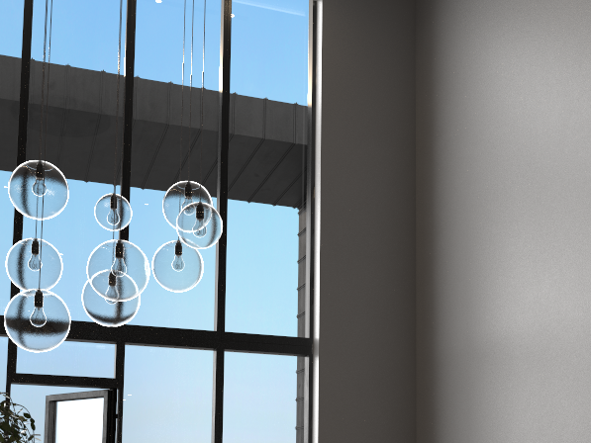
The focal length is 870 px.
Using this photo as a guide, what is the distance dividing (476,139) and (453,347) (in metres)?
1.72

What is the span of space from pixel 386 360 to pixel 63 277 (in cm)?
292

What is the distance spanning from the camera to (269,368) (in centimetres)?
776

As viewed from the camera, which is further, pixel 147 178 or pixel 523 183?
pixel 147 178

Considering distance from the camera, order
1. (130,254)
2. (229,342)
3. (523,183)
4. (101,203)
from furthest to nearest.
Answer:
(229,342) → (523,183) → (101,203) → (130,254)

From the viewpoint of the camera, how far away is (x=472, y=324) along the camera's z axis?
7005 millimetres

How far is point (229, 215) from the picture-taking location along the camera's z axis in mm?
8072

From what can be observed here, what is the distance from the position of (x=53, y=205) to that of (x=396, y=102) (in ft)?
17.9

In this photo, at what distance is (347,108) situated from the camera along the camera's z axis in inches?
333

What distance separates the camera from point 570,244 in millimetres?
5881

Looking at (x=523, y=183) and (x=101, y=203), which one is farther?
(x=523, y=183)

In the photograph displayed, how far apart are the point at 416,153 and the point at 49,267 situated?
5.25 m

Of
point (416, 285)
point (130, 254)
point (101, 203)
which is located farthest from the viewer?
point (416, 285)

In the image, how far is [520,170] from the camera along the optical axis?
666 cm

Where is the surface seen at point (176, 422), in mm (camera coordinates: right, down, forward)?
(-1035, 1717, 7357)

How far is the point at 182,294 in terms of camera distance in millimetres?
7719

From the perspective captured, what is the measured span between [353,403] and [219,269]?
169cm

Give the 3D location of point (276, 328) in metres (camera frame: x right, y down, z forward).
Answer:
(-0.17, 0.96, 7.89)

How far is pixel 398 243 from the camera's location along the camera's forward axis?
821cm

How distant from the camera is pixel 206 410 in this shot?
7466 mm

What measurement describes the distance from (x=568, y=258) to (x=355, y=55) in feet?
11.5

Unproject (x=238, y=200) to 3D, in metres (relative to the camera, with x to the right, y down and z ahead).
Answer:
(-0.52, -0.18, 8.14)

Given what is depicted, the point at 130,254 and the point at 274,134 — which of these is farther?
the point at 274,134
